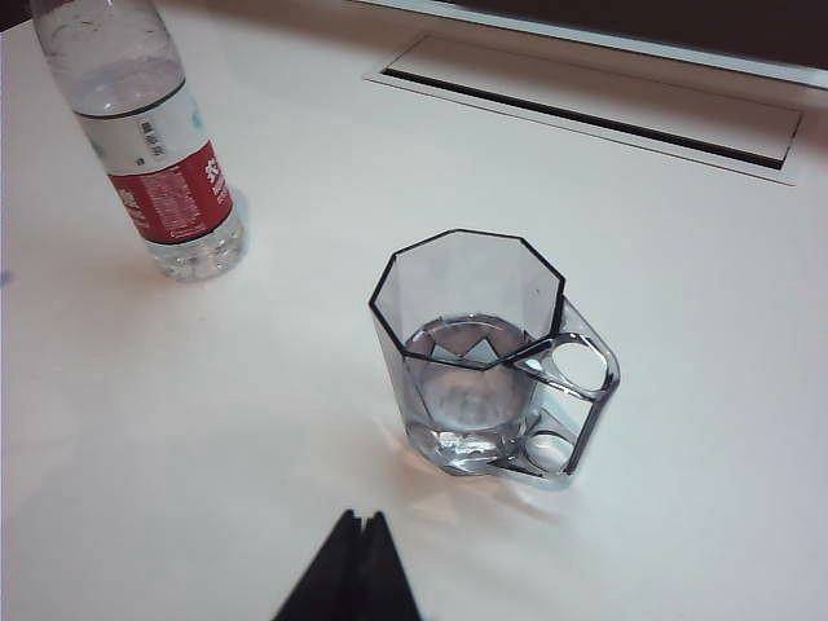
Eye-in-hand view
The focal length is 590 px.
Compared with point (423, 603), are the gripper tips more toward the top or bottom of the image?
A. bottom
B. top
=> B. top
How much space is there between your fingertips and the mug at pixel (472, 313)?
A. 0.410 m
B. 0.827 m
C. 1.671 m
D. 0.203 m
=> D. 0.203 m
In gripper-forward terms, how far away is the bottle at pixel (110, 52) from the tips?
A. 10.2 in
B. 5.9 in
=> A. 10.2 in
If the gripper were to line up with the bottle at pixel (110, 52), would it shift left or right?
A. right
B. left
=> B. left
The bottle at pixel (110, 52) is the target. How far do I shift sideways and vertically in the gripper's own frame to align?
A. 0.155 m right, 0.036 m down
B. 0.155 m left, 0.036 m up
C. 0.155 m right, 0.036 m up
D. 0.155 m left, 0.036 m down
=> B. 0.155 m left, 0.036 m up
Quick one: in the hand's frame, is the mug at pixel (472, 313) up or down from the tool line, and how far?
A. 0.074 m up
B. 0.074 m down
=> B. 0.074 m down
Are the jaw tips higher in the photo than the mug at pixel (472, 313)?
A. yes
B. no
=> B. no
